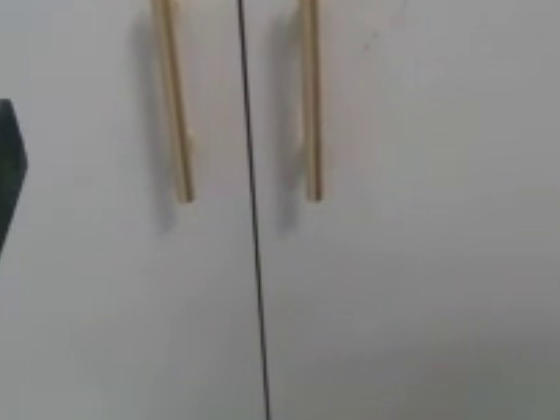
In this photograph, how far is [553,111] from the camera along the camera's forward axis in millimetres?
515

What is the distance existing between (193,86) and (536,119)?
0.661 ft

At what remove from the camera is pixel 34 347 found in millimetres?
644

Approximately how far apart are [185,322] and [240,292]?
0.049 metres

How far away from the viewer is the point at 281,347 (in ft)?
2.113

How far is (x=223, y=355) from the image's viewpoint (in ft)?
2.134

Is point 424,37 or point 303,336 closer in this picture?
point 424,37

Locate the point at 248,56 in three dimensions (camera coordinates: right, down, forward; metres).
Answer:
(-0.018, -0.086, 0.491)

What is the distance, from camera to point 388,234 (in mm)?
575

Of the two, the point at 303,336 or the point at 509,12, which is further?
the point at 303,336

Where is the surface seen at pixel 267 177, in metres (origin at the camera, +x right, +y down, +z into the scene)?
(-0.008, -0.021, 0.546)

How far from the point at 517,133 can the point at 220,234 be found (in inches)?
7.73

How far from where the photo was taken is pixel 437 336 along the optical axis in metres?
0.637

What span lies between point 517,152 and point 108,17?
0.829ft

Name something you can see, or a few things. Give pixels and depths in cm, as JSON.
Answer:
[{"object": "cabinet doors", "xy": [237, 210], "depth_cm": 56.2}]

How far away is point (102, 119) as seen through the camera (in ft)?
1.700

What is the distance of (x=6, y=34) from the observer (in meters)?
0.483
